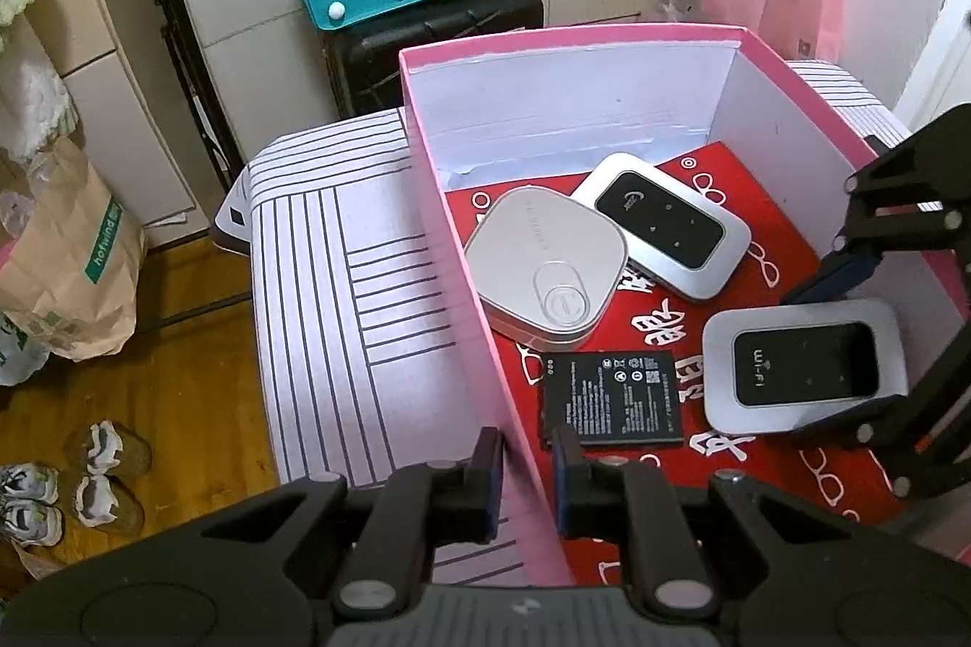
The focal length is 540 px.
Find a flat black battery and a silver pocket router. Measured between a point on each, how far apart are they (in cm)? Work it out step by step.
Flat black battery: at (608, 400), depth ≈ 24.1 cm
Silver pocket router: at (663, 224), depth ≈ 28.8 cm
Gap across the image ≈ 9.7 cm
Depth gap = 28.8 − 24.1 = 4.7 cm
Straight-line distance = √(gap across the image² + depth gap²) = √(9.7² + 4.7²) = 10.8 cm
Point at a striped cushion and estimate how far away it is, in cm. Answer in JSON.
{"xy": [343, 300], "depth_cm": 28.5}
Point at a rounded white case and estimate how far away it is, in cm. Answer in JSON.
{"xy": [544, 268], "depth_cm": 25.6}
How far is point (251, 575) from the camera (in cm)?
5.8
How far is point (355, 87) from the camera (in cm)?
76.2
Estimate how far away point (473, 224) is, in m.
0.292
